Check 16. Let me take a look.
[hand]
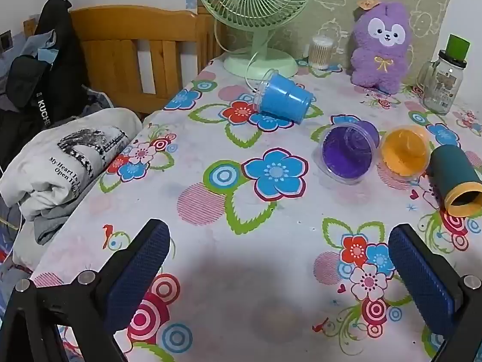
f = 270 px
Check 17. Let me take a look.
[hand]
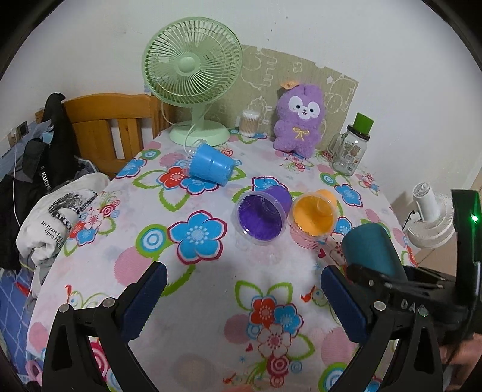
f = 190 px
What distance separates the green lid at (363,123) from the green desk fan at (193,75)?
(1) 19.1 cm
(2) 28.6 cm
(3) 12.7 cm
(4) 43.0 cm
(4)
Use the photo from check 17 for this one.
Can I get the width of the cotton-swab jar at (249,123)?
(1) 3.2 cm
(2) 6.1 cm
(2)
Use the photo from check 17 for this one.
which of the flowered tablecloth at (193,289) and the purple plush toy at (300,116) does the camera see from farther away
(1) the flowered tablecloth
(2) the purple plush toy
(2)
